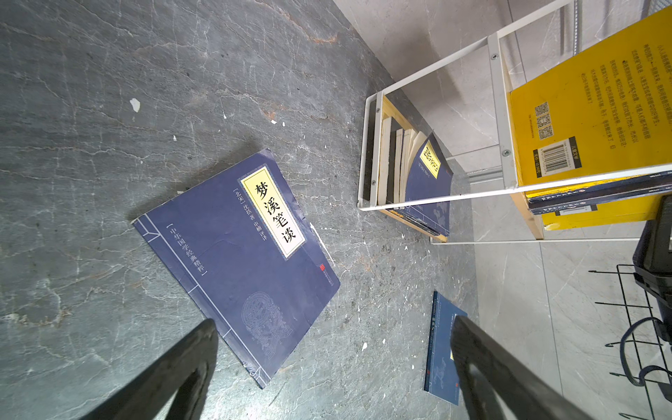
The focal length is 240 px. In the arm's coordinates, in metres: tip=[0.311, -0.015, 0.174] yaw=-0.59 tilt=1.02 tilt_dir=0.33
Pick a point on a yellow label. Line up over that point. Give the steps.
Yellow label: at (264, 194)
Spot straight below the gripper: (333, 335)
Gap right in the image ≈ 0.044 m, after correcting for the viewing angle (in raw pixels, the point is left of the landing spot)
Gap up in the image ≈ 0.098 m
Image right, in the arm's axes = (cos(yaw), sin(yaw)) = (cos(-0.59), sin(-0.59)) = (0.831, -0.556)
Image up, in the arm's axes = (-sin(yaw), cos(yaw)) = (0.556, 0.831)
Move = gap right · image right + gap up · image up = 0.044 · (0.831, -0.556) + 0.098 · (0.556, 0.831) = (0.091, 0.057) m
New position = tip + move = (0.311, -0.015) + (0.091, 0.057) = (0.402, 0.042) m
Length of the move = √(0.091² + 0.057²) = 0.107 m
Lined up before moving (within 0.02 m)? 0.107 ≥ 0.02, so no
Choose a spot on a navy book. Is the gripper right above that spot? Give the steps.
Navy book: at (232, 238)
Spot straight below the gripper: (333, 335)
Gap right in the image ≈ 0.017 m, after correcting for the viewing angle (in raw pixels, the point is left of the landing spot)
Gap up in the image ≈ 0.052 m
Image right, in the arm's axes = (cos(yaw), sin(yaw)) = (cos(-0.59), sin(-0.59)) = (0.831, -0.556)
Image up, in the arm's axes = (-sin(yaw), cos(yaw)) = (0.556, 0.831)
Move = gap right · image right + gap up · image up = 0.017 · (0.831, -0.556) + 0.052 · (0.556, 0.831) = (0.043, 0.034) m
New position = tip + move = (0.311, -0.015) + (0.043, 0.034) = (0.354, 0.019) m
Length of the move = √(0.043² + 0.034²) = 0.055 m
Lined up (within 0.02 m)? 0.055 ≥ 0.02, so no
